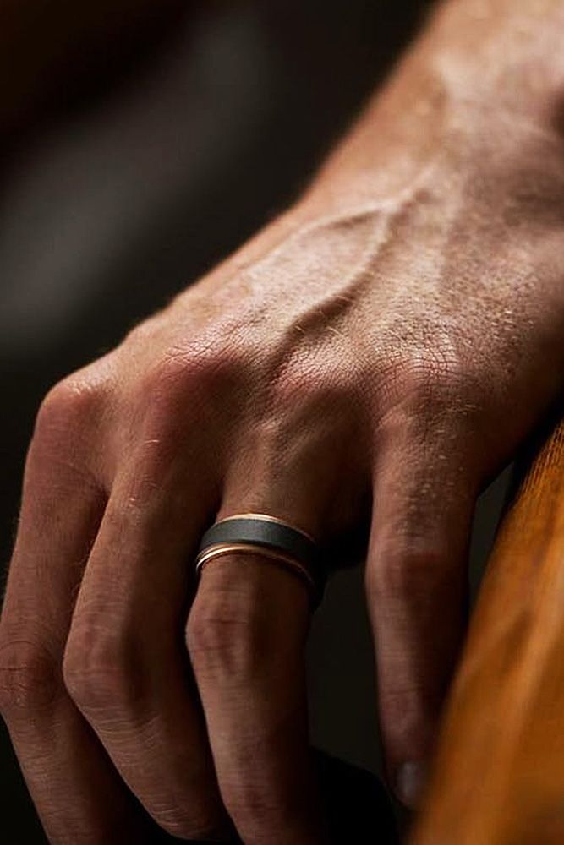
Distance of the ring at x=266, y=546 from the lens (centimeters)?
It's 41.4 centimeters away.
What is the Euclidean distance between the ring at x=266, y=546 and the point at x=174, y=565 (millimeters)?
Best guess: 20 millimeters.
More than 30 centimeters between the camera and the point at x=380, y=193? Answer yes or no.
yes
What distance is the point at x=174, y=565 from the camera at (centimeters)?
42.4 centimeters from the camera.
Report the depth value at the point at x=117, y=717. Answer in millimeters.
The camera is 414 millimeters from the point at x=117, y=717.
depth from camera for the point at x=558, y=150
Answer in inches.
The point at x=558, y=150 sits about 22.3 inches away.
